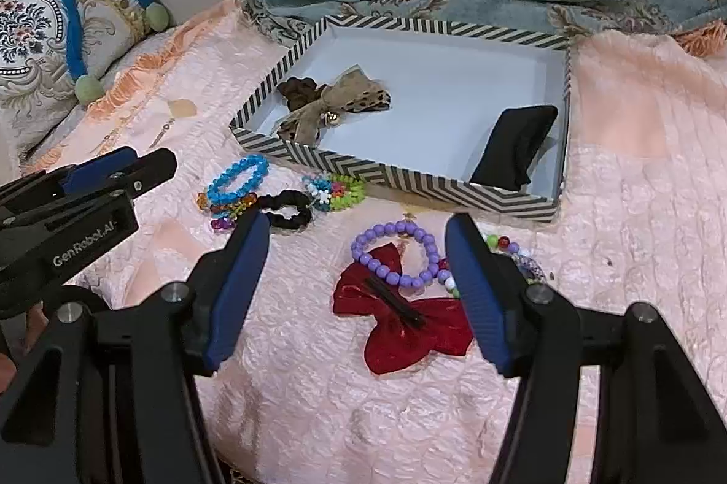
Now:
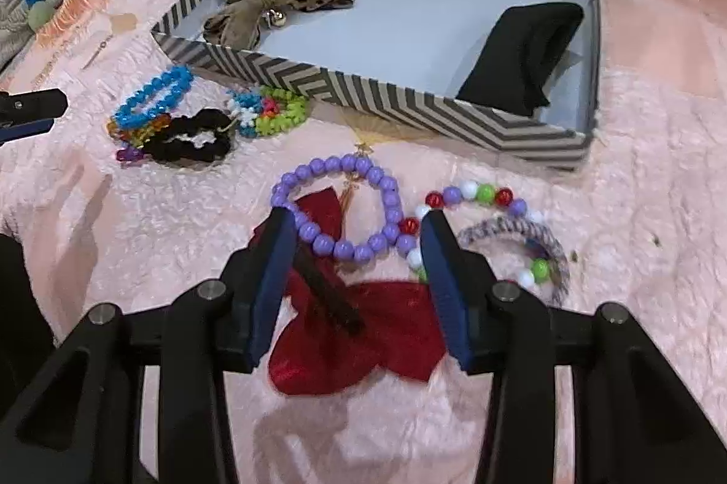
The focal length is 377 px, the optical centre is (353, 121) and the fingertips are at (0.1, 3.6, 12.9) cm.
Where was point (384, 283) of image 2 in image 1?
[431, 299]
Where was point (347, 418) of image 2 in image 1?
[416, 386]
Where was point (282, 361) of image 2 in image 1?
[373, 353]
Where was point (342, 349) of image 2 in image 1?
[412, 339]
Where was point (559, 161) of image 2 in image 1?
[540, 216]
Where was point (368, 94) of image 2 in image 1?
[412, 180]
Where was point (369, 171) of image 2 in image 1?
[415, 231]
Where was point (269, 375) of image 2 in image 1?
[366, 364]
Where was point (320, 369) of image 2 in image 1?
[400, 355]
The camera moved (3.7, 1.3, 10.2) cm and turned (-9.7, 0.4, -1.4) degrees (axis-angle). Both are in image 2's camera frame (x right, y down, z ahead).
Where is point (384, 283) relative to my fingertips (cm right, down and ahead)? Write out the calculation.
In image 1: (431, 299)
Lens distortion: too large to triangulate
Depth ≈ 15.3 cm
Right of the camera ≈ 1.3 cm
Down from the camera ≈ 7.1 cm
From the fingertips = (right, down, depth) − fingertips = (1.3, 7.1, 15.3) − (0.1, 3.6, 12.9) = (1.2, 3.5, 2.4) cm
Between the fingers? no
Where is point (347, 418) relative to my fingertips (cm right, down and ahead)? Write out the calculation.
In image 1: (416, 386)
Lens distortion: large, but it mostly cancels out here
Corrected for the turn = (416, 386) rotated by (9.7, -0.4, 1.4) degrees = (402, 301)
Parallax in y = 301 − 418 = -117 px
Pixels from centre = 301 − 121 = 180 px
Depth = (focal length × move down − pixels from centre × move ahead) ÷ parallax = (377 × 1.3 − 180 × 10.2) ÷ (-117) = (490.1 − 1836) ÷ (-117) = -1345.9 ÷ (-117) = 11.5 cm
Right of the camera ≈ -0.2 cm
Down from the camera ≈ 11.8 cm
From the fingertips = (right, down, depth) − fingertips = (-0.2, 11.8, 11.5) − (0.1, 3.6, 12.9) = (-0.3, 8.2, -1.4) cm
Between the fingers? no
